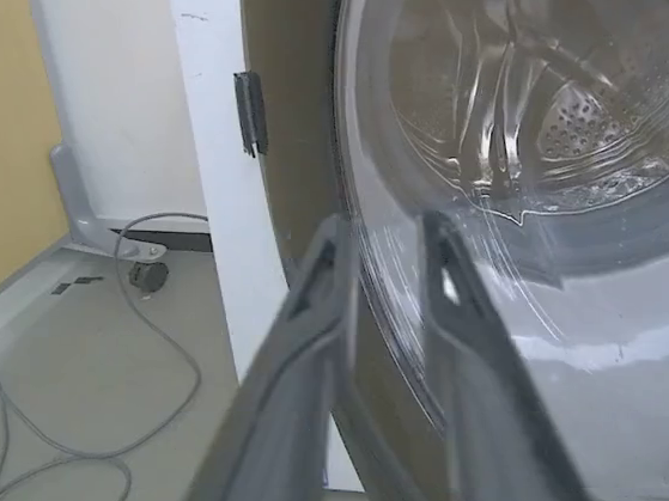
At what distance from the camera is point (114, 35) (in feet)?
3.35

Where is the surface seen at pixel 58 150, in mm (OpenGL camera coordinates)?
(-498, 183, -1098)

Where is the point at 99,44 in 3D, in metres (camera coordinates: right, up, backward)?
(-0.409, 0.360, -1.036)

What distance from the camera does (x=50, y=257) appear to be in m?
1.17

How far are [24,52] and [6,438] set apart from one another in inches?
23.80

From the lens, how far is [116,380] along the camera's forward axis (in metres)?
0.93

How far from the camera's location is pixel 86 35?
1030 millimetres

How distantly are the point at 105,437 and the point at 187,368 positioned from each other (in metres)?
0.14

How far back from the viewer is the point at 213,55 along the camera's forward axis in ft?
1.45

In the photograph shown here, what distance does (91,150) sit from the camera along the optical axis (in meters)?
1.16

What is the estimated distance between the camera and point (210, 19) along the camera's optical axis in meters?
0.43

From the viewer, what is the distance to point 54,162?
109.4 centimetres

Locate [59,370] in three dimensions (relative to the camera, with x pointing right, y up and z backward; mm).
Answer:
(-419, -181, -962)

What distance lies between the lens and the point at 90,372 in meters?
0.95
